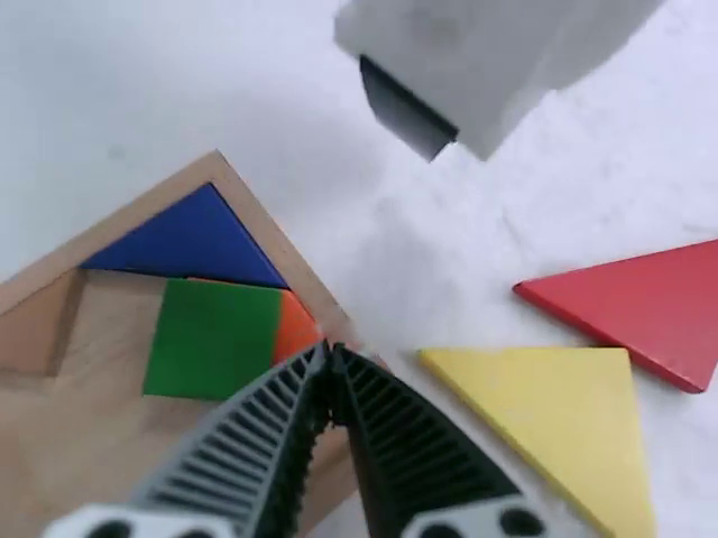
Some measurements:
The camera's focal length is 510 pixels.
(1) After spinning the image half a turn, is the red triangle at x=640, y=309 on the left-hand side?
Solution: yes
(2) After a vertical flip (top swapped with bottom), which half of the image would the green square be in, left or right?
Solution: left
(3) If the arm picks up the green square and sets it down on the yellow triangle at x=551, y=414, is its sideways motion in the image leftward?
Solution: no
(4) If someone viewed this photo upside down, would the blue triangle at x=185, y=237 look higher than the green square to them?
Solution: no
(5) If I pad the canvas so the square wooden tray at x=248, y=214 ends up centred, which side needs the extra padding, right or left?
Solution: left
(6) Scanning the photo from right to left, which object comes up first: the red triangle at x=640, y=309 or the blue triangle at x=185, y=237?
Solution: the red triangle
